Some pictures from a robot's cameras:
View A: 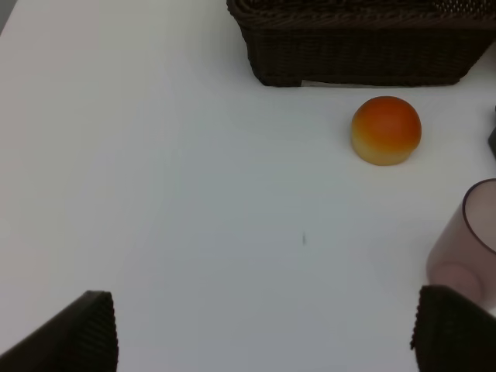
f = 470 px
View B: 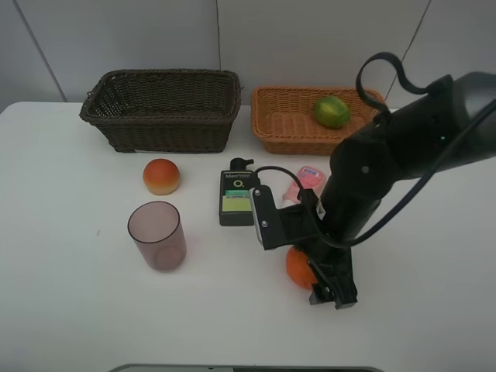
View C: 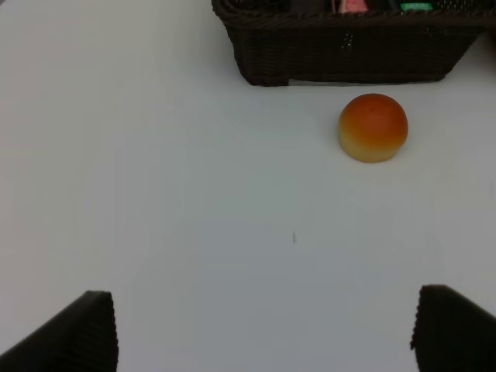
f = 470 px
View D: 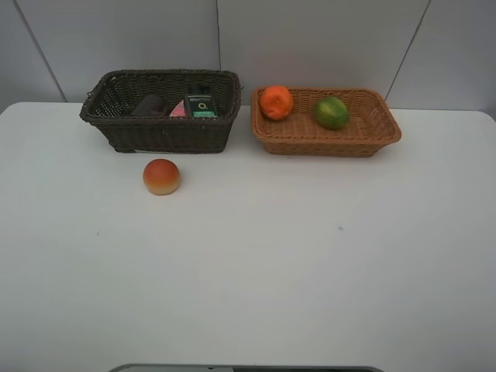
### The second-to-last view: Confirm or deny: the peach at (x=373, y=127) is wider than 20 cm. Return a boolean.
False

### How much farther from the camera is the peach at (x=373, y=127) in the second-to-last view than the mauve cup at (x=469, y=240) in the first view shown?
13.5 cm

